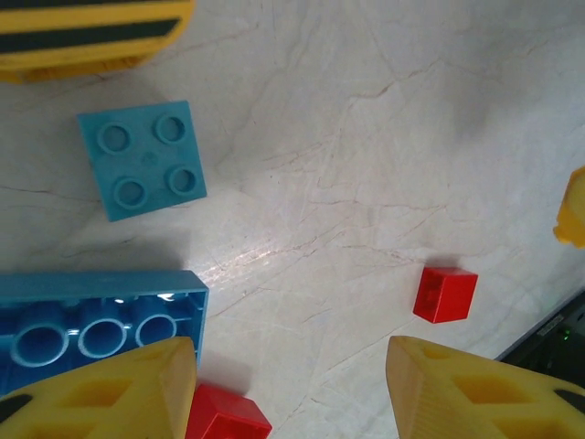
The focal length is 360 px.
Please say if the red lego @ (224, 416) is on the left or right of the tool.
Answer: Left.
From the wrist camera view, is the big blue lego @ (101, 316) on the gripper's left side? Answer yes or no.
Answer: Yes.
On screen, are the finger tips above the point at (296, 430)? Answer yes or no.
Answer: Yes.
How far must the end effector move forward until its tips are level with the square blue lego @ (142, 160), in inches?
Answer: 1.4 inches.
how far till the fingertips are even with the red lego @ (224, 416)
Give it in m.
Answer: 0.023 metres.
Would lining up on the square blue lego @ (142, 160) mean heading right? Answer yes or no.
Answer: No.
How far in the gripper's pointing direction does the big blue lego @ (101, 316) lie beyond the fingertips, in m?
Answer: 0.016 metres.
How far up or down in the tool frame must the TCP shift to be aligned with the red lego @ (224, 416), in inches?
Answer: Down by 2.2 inches.
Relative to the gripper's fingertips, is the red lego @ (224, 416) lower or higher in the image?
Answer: Lower.
